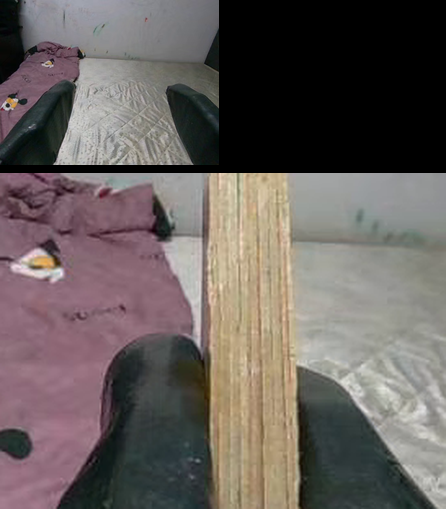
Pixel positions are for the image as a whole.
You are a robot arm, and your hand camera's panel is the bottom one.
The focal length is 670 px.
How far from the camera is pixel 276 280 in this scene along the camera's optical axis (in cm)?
7.4

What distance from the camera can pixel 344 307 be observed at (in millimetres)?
1109

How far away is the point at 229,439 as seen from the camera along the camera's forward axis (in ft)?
0.228

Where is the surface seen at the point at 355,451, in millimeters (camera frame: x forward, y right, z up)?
(71, 14, -11)

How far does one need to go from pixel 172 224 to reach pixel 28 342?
1.827 ft

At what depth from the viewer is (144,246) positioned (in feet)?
3.815

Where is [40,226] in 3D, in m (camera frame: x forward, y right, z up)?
(1.154, -0.325, 0.203)

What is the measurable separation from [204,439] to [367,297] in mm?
1125

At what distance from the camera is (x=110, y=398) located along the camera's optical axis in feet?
0.269

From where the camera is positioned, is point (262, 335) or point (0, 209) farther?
point (0, 209)

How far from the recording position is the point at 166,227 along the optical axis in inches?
50.53

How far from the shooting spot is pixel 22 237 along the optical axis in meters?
1.097

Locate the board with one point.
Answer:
(244,351)

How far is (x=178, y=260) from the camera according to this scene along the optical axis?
1.219 meters

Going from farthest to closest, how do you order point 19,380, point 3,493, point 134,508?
point 19,380 → point 3,493 → point 134,508

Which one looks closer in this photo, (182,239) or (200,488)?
(200,488)

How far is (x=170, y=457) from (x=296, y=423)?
0.046 ft
